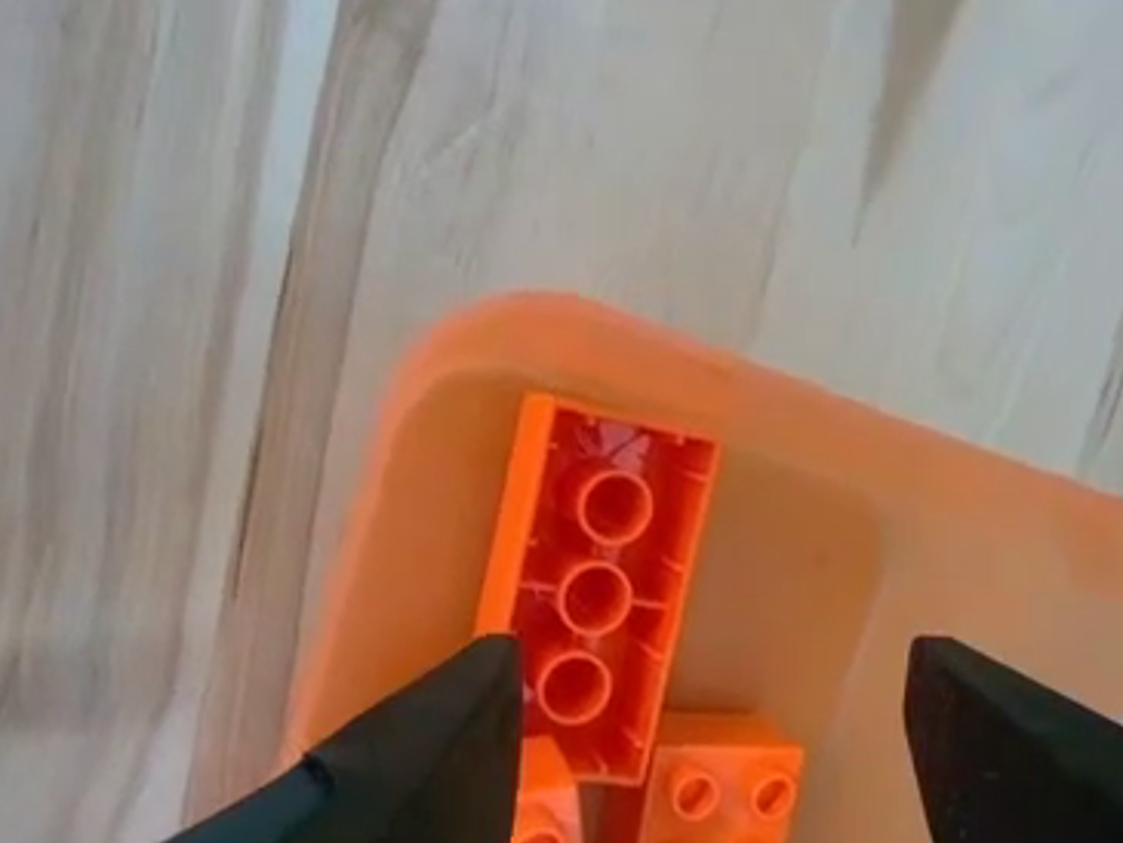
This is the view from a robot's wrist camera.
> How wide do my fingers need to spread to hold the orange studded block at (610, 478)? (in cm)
3.4 cm
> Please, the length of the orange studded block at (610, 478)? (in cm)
5.4 cm
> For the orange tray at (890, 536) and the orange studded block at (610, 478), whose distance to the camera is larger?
the orange tray
